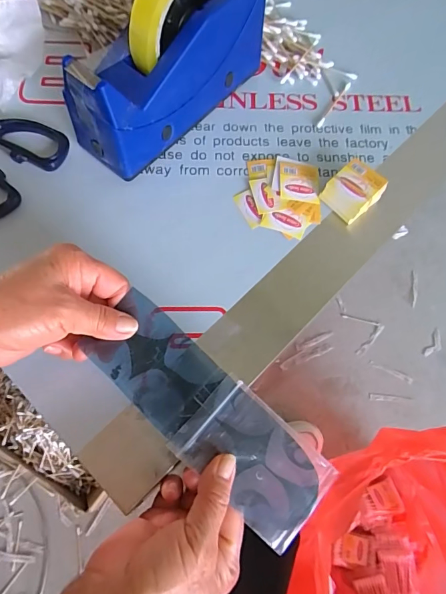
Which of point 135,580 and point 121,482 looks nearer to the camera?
point 135,580

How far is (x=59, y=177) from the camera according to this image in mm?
392

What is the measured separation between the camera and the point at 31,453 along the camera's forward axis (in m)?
0.65

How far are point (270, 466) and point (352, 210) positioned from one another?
0.772 feet

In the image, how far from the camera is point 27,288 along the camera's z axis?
241 mm

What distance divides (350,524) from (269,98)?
473mm

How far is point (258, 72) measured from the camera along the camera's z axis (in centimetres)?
44.0

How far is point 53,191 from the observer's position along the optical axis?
387 millimetres

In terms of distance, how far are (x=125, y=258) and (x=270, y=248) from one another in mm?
134

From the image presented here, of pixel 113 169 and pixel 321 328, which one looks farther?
pixel 321 328

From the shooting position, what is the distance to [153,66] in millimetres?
335

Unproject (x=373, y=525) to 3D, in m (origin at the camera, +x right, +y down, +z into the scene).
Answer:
(0.255, 0.387, 0.674)

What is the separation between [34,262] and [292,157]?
0.882 ft

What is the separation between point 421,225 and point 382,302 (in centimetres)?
21.6

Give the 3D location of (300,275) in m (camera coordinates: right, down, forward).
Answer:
(0.069, -0.019, 0.355)

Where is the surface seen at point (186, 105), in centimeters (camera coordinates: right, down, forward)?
(-3.4, -18.1, 37.6)

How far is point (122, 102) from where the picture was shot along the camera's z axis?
1.047ft

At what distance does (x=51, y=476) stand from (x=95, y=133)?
1.823ft

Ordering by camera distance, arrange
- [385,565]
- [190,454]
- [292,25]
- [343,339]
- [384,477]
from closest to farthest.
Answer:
[190,454] < [292,25] < [385,565] < [384,477] < [343,339]

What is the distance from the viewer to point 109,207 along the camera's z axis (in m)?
0.38

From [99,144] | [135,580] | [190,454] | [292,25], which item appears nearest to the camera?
[135,580]

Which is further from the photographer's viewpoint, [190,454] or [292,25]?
[292,25]

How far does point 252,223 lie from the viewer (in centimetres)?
37.3
